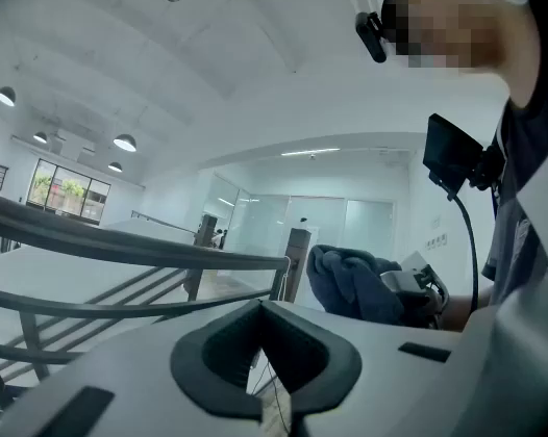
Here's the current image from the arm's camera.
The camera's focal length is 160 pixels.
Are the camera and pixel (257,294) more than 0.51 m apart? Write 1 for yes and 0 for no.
1
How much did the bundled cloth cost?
The photo can't show what the cloth cost.
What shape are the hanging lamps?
The hanging lamps are dome-shaped.
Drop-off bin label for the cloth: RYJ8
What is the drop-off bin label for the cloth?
It's RYJ8.
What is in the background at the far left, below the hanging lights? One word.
Window
